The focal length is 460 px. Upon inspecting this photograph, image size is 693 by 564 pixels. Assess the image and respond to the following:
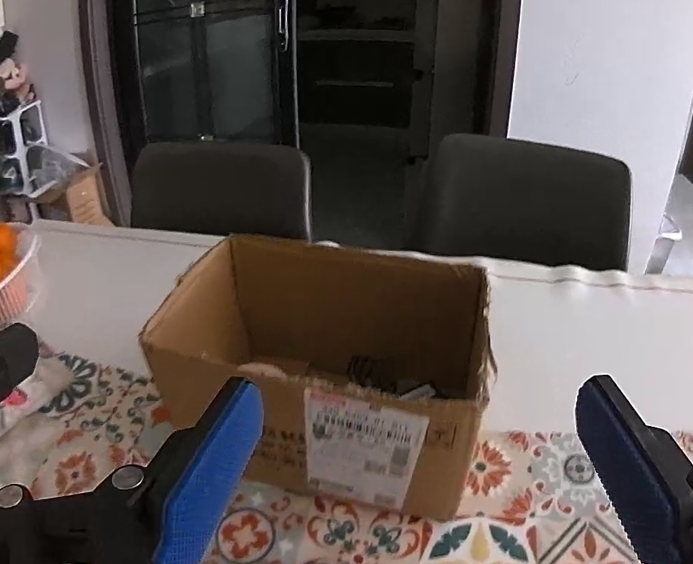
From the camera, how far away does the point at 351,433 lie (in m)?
0.281

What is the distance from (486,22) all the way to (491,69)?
17.9 cm

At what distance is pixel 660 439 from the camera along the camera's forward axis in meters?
0.074

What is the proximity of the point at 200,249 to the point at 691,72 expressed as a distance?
4.773 ft

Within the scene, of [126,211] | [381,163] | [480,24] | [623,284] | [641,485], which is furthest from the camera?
[381,163]

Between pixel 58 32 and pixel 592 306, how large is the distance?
6.630 ft

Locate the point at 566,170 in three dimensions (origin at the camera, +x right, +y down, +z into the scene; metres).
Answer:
(0.377, -0.193, 0.724)

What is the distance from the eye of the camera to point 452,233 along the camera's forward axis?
804 mm

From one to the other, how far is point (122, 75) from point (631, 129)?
188.1cm

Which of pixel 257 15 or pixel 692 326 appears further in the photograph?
pixel 257 15

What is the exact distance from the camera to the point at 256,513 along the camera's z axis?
1.145 ft

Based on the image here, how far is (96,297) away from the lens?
603mm

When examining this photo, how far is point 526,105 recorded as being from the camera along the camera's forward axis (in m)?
1.246

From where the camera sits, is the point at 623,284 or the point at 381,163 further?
the point at 381,163

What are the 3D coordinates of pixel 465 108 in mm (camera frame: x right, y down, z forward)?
(405, -610, 1510)

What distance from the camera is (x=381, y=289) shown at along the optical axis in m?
0.391

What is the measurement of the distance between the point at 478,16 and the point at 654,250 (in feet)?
3.895

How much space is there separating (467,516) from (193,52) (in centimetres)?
168.5

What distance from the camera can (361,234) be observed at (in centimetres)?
214.6

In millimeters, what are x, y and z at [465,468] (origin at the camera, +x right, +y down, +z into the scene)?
(74, 122, 278)

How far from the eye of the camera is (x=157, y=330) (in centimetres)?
32.1

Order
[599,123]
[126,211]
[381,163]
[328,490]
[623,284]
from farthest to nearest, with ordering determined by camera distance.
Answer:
1. [381,163]
2. [126,211]
3. [599,123]
4. [623,284]
5. [328,490]
